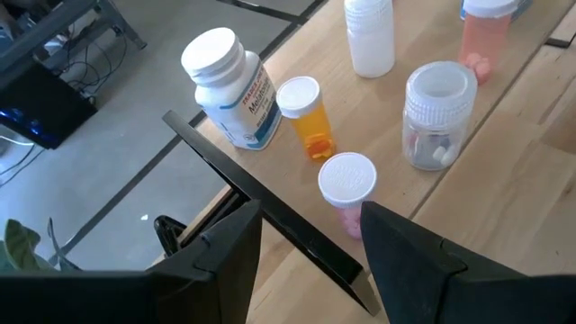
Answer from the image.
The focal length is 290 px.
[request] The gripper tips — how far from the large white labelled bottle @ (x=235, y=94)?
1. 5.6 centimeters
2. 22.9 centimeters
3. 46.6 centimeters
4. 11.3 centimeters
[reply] 4
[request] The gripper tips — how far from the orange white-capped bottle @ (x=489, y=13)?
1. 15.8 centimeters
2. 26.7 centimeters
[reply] 1
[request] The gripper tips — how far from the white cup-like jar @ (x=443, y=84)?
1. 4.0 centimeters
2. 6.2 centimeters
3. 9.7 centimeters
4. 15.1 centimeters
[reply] 3
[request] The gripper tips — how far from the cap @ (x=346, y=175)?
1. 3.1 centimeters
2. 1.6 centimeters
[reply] 1
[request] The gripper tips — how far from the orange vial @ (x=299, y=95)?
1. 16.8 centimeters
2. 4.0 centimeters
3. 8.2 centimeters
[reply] 3
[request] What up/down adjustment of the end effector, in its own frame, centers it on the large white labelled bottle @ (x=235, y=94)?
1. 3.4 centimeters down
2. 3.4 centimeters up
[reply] 2
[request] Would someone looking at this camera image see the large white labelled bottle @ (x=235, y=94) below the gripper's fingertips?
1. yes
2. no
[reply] 2
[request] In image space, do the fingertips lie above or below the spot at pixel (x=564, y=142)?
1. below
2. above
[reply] 1
